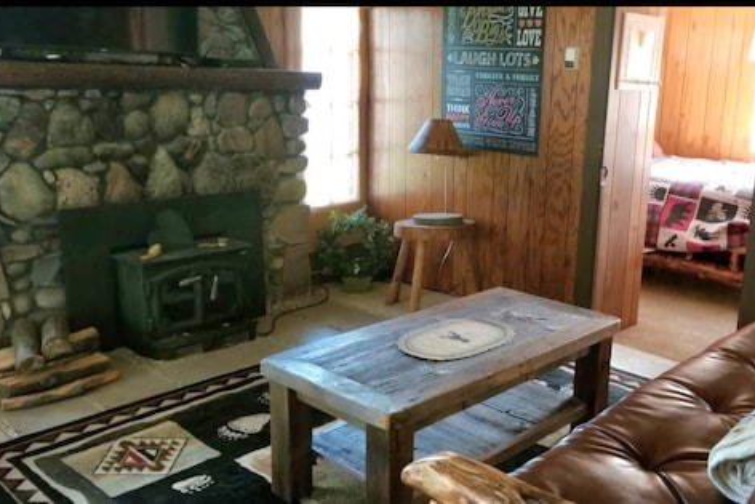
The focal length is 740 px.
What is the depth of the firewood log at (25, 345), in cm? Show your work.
Edges: (19, 318), (30, 371)
Actual size: about 22.5 cm
Apparent size = sqrt((30 - 19)^2 + (371 - 318)^2) = 54 px
Depth = focal length * actual size / apparent size = 740 * 22.5 / 54 = 308.3 cm
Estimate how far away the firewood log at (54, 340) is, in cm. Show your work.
Edges: (55, 314), (55, 359)
Actual size: about 19.2 cm
Apparent size = 359 - 314 = 45 px
Depth = focal length * actual size / apparent size = 740 * 19.2 / 45 = 315.7 cm
